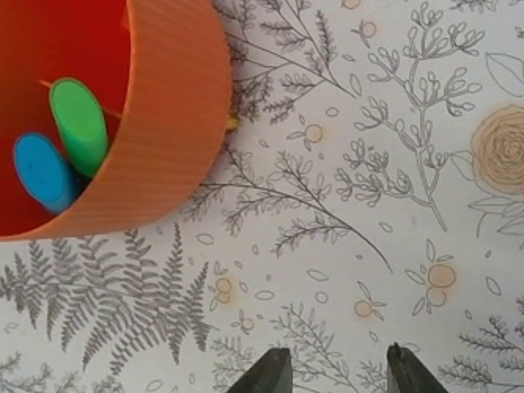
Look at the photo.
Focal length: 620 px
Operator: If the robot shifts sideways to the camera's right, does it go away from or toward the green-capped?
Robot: away from
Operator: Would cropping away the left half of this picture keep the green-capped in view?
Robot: no
